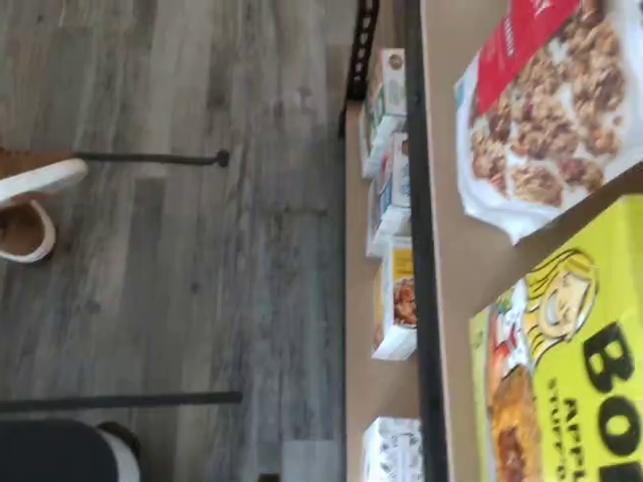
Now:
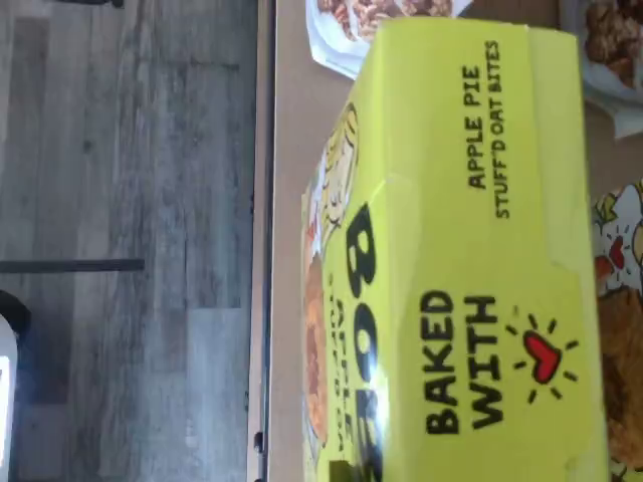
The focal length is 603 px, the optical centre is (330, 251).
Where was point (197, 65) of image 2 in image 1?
[290, 213]
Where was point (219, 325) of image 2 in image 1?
[313, 458]
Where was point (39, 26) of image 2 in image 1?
[158, 184]
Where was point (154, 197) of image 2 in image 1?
[252, 332]
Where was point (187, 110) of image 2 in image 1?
[282, 253]
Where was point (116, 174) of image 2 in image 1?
[218, 311]
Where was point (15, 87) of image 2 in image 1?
[133, 237]
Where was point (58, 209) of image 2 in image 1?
[167, 345]
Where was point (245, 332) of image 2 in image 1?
[339, 466]
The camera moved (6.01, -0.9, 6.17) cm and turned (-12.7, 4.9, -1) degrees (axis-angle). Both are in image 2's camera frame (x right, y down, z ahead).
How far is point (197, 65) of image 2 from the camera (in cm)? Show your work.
In image 1: (290, 213)
Lens distortion: small
Without the rotation = (290, 213) rotated by (12.7, -4.9, 1) degrees = (237, 72)
Disparity in x = 237 - 197 = 40 px
Pixels from centre = 237 - 330 = -93 px
Depth = (focal length · move right - pixels from centre · move ahead) / disparity = (603 · 6.01 - (-93) · 6.17) / 40 = (3624.03 - (-573.81)) / 40 = 4197.84 / 40 = 104.9 cm
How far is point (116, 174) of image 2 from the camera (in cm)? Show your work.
In image 1: (218, 311)
Lens distortion: small
Without the rotation = (218, 311) rotated by (12.7, -4.9, 1) degrees = (163, 174)
Disparity in x = 163 - 116 = 47 px
Pixels from centre = 163 - 330 = -167 px
Depth = (focal length · move right - pixels from centre · move ahead) / disparity = (603 · 6.01 - (-167) · 6.17) / 47 = (3624.03 - (-1030.39)) / 47 = 4654.42 / 47 = 99.0 cm
